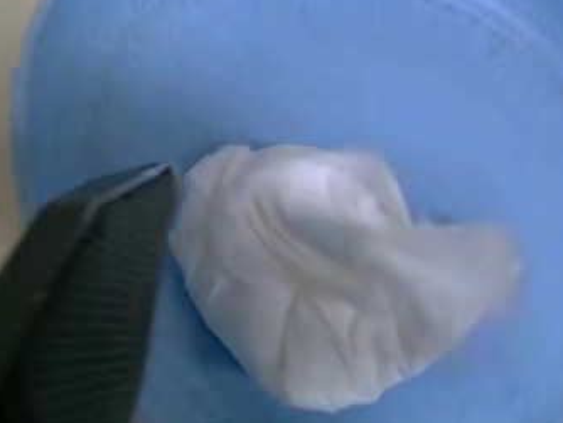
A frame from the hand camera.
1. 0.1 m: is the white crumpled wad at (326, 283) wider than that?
No.
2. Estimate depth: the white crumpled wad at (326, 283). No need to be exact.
About 14 cm.
